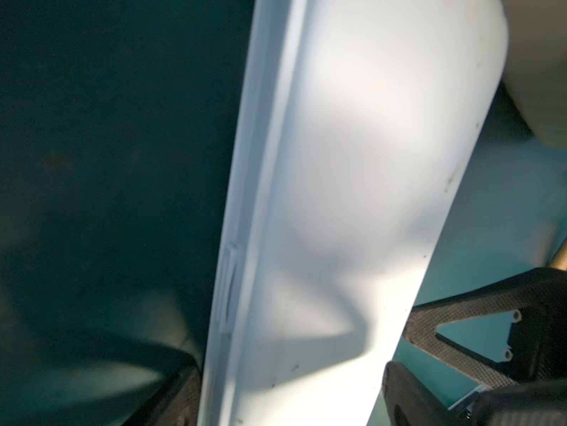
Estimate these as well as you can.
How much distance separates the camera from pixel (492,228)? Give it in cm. 20.1
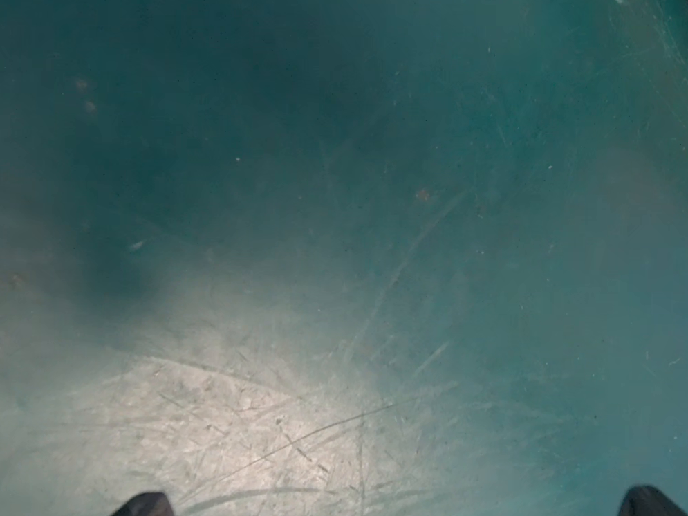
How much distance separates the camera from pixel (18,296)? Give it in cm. 13.0
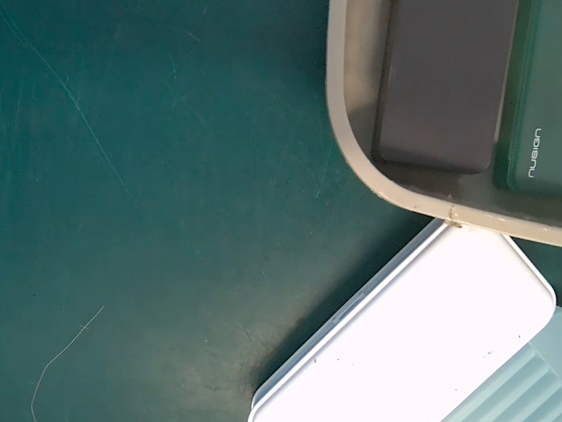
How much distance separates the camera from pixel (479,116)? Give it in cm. 21.3
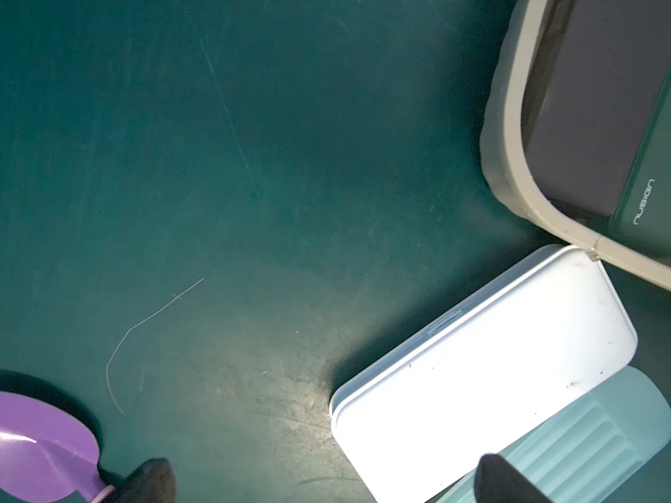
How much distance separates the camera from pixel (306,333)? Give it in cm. 22.6
